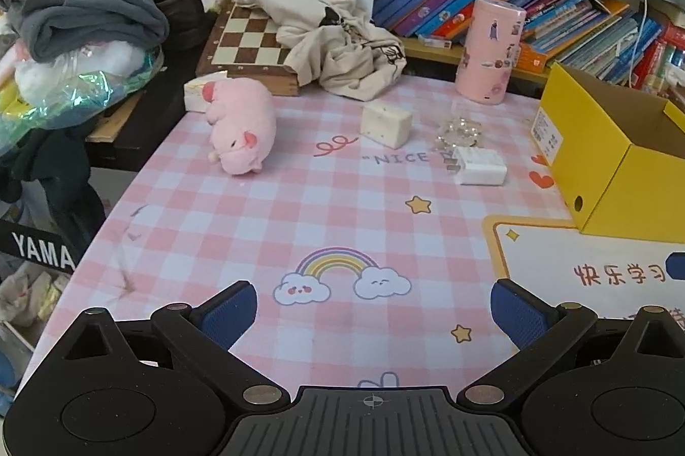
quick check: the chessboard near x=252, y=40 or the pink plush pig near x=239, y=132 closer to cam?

pink plush pig

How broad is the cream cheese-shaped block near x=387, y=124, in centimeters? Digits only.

6.0

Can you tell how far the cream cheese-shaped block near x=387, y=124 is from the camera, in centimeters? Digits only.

43.0

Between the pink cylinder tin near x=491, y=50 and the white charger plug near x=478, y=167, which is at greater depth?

pink cylinder tin

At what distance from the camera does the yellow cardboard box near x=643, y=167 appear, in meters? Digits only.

0.306

